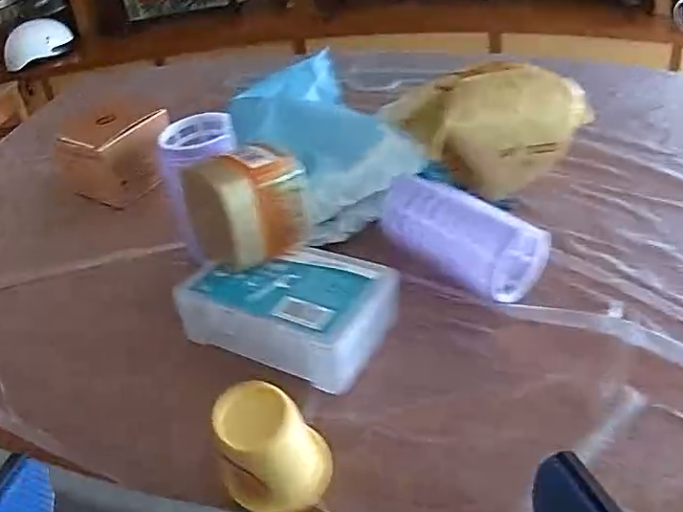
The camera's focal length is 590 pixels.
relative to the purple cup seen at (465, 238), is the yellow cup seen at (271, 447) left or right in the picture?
left
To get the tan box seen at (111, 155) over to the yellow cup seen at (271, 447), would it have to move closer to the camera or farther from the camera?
closer
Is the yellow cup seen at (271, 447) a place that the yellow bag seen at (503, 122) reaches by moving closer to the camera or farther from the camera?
closer
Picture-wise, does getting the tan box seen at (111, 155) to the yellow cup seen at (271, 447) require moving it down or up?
down
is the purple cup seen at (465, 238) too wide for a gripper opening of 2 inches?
no
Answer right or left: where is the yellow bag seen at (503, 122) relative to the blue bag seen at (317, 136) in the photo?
right
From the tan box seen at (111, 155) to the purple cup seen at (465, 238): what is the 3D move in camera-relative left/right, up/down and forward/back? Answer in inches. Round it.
7 inches to the right, 3 inches down and 4 inches back
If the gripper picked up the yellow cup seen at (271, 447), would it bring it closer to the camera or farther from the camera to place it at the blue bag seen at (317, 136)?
farther
